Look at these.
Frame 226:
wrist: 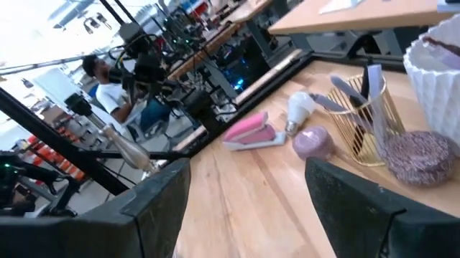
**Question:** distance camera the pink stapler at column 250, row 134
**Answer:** 506 millimeters

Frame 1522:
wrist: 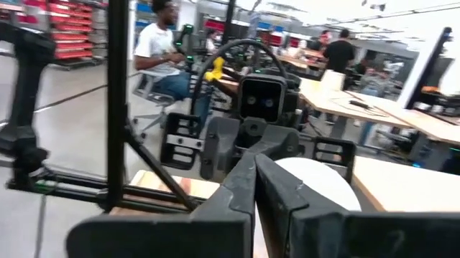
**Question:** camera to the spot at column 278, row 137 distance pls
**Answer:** 188 millimeters

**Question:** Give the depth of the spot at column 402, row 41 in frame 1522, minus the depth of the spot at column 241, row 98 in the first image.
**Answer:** 3310 millimeters

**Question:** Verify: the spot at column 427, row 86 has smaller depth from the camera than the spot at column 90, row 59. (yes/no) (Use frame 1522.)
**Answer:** yes

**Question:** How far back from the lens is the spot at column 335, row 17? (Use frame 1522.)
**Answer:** 4346 millimeters

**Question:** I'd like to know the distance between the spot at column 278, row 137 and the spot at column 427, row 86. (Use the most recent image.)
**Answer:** 3986 millimeters

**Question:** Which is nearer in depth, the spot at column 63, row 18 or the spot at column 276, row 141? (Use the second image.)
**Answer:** the spot at column 276, row 141

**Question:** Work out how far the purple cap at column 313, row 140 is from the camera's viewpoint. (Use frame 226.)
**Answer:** 376 millimeters

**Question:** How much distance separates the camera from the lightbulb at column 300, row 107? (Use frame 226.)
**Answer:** 468 millimeters

